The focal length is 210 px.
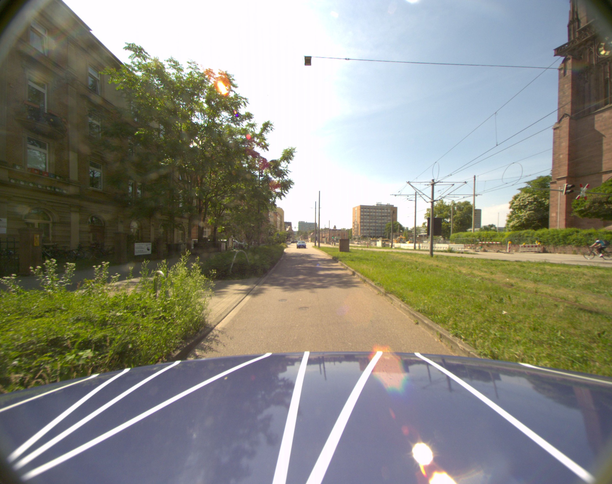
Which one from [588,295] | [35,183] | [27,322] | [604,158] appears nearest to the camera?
[27,322]

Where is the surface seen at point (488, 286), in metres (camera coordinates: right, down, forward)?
(6.85, 1.57, 8.10)

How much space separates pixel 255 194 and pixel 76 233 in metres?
12.3

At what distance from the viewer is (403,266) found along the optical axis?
12.7 m

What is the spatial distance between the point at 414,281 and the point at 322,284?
3443mm

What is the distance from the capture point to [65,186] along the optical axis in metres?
14.1

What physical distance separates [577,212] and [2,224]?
44.1m

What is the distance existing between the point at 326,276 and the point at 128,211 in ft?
54.5

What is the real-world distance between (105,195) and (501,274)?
2683cm

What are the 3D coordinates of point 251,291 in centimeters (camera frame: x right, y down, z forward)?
(-183, 156, 703)

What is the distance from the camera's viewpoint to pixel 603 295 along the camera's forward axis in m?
6.79

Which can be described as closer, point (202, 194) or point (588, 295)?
point (588, 295)

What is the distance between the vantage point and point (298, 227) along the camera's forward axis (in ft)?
224

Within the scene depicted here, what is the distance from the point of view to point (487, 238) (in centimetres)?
3492

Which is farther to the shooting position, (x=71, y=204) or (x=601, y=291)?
(x=71, y=204)

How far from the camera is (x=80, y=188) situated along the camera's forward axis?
15.2 metres

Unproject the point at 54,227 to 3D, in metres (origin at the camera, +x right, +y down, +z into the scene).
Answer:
(-15.95, -1.04, 13.56)

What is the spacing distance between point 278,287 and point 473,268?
12527 millimetres

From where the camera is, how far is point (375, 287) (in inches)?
269

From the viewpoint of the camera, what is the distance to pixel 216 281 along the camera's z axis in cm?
824

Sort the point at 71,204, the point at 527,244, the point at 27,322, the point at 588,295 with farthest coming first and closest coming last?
the point at 527,244 → the point at 71,204 → the point at 588,295 → the point at 27,322

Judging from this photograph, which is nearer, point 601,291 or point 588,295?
point 588,295

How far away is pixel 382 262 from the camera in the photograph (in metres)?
15.9
